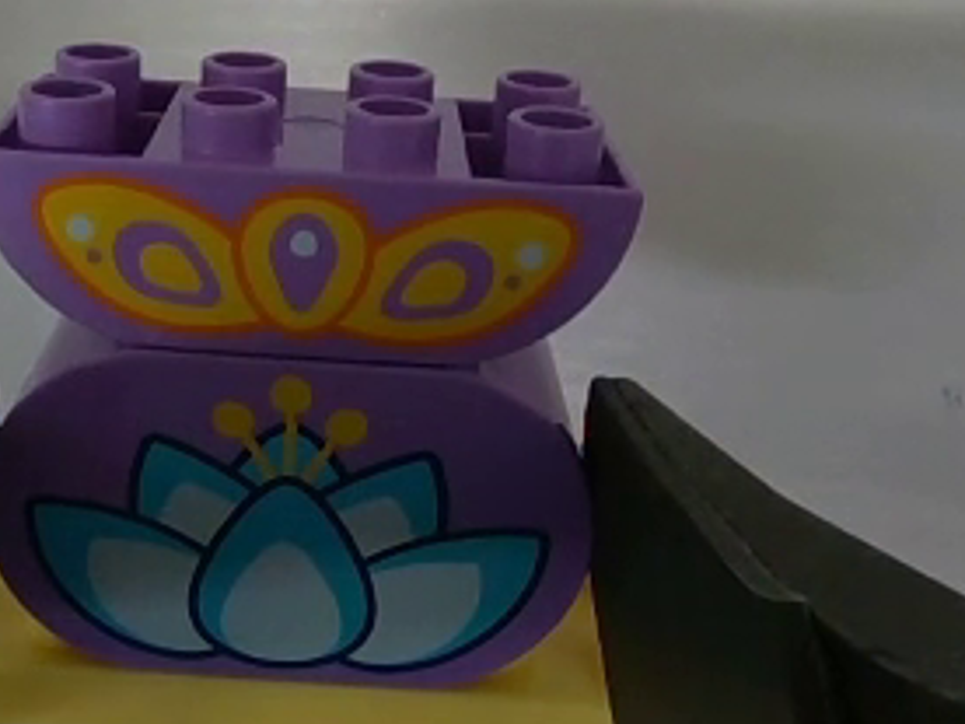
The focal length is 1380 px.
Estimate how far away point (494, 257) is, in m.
0.128
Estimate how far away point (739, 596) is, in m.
0.089
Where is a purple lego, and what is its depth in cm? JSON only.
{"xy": [284, 459], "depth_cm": 13.6}
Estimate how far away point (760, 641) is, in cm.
8.3
